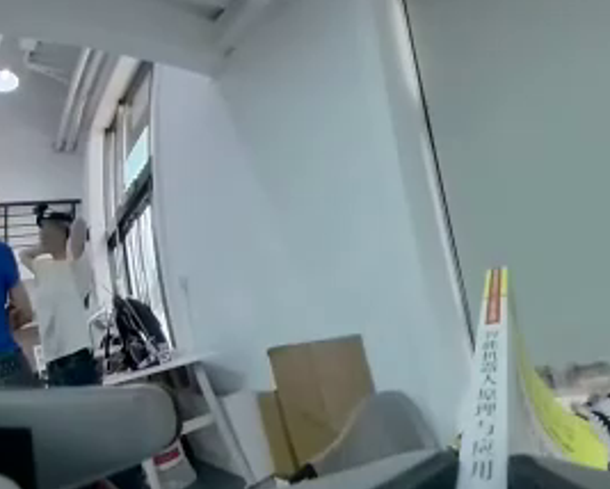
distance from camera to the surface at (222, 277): 7 feet
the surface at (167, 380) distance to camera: 8 feet
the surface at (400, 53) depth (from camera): 5 feet
